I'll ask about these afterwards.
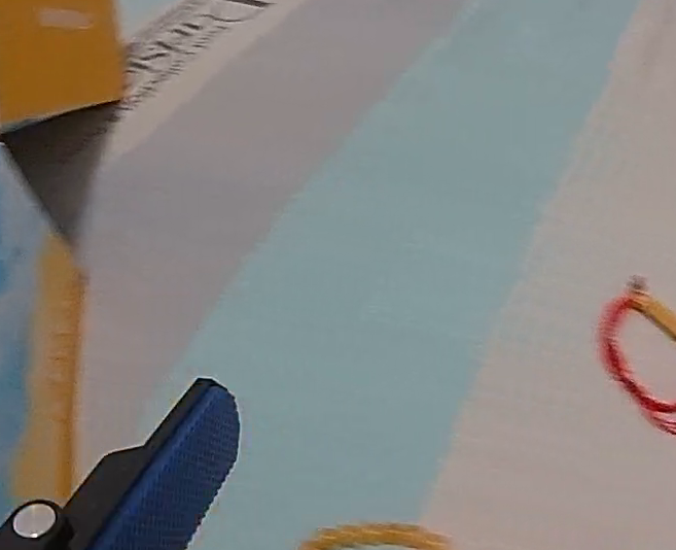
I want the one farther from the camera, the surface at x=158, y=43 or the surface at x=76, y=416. Between the surface at x=158, y=43 and the surface at x=76, y=416, the one lying at greater depth is the surface at x=158, y=43.
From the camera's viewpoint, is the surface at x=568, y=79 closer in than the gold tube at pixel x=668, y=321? No
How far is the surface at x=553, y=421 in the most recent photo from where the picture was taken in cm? The distance from the camera to the surface at x=553, y=421 in the most recent photo is 28.3 centimetres.
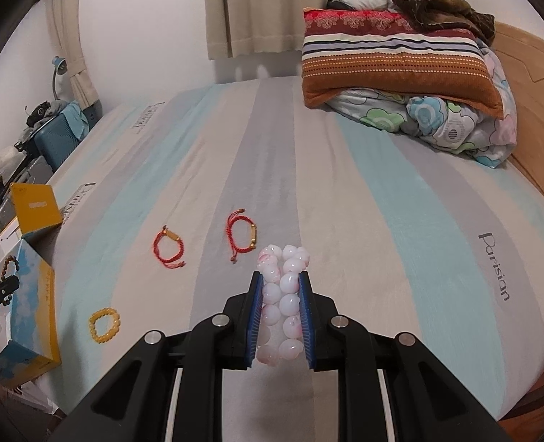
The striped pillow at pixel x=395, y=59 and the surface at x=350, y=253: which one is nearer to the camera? Between the striped pillow at pixel x=395, y=59 and the surface at x=350, y=253, the lens is nearest to the surface at x=350, y=253.
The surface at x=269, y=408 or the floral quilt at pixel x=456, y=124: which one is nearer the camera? Comparing the surface at x=269, y=408 with the floral quilt at pixel x=456, y=124, the nearer to the camera is the surface at x=269, y=408.
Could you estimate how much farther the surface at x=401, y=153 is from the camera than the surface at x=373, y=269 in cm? From the camera, the surface at x=401, y=153 is more distant than the surface at x=373, y=269 by 21.5 centimetres.
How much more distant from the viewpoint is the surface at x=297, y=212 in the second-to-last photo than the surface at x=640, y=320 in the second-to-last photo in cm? The surface at x=297, y=212 in the second-to-last photo sits deeper in the scene than the surface at x=640, y=320 in the second-to-last photo, by 8.9 centimetres.
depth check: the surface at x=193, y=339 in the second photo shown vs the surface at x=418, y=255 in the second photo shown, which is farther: Of the surface at x=193, y=339 in the second photo shown and the surface at x=418, y=255 in the second photo shown, the one with the larger depth is the surface at x=418, y=255 in the second photo shown.
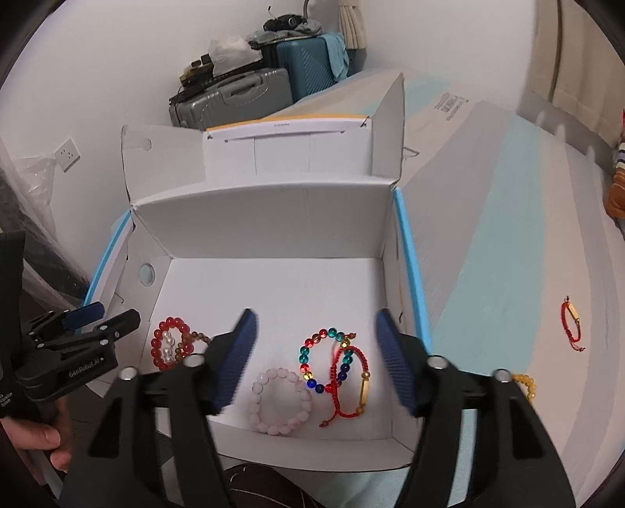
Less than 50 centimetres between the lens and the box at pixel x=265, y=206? Yes
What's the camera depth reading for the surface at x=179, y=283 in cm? The surface at x=179, y=283 appears at a camera distance of 31.4 centimetres.
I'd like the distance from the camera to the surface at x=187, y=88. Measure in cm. The surface at x=187, y=88 has a depth from the camera of 60.2 centimetres.
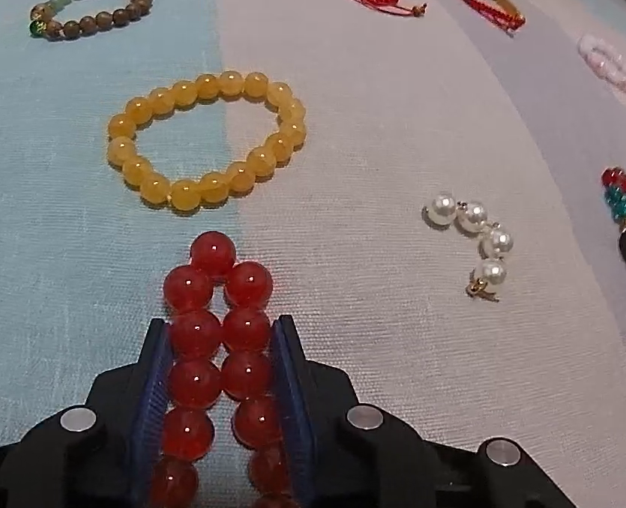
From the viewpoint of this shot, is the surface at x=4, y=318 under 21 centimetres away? Yes
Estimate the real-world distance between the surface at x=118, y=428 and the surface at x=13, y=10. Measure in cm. The distance separating the surface at x=118, y=428 and the surface at x=13, y=10 is roughly 22.6 centimetres.
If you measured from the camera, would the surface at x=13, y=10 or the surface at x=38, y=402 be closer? Of the two, the surface at x=13, y=10 and the surface at x=38, y=402, the one nearest the camera is the surface at x=38, y=402.
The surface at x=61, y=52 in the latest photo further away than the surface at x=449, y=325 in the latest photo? Yes
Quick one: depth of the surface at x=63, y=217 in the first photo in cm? The distance from the camera to the surface at x=63, y=217 in the first photo comes out to 42.8 centimetres.
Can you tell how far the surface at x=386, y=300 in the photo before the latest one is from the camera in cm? Measured from the camera, the surface at x=386, y=300 in the photo before the latest one is 27.3 centimetres away.
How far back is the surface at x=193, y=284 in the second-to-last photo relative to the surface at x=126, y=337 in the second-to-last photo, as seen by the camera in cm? Compared with the surface at x=126, y=337 in the second-to-last photo, the surface at x=193, y=284 in the second-to-last photo is farther from the lens by 8.4 centimetres.
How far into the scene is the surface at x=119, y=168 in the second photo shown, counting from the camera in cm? Along the camera's viewing axis, the surface at x=119, y=168 in the second photo shown is 57.0 centimetres out.
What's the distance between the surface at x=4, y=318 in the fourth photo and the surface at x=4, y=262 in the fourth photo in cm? distance from the surface at x=4, y=318 in the fourth photo to the surface at x=4, y=262 in the fourth photo is roughly 1.9 centimetres
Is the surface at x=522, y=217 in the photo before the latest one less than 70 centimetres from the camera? Yes
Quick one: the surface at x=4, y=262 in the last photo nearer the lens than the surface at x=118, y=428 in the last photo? No
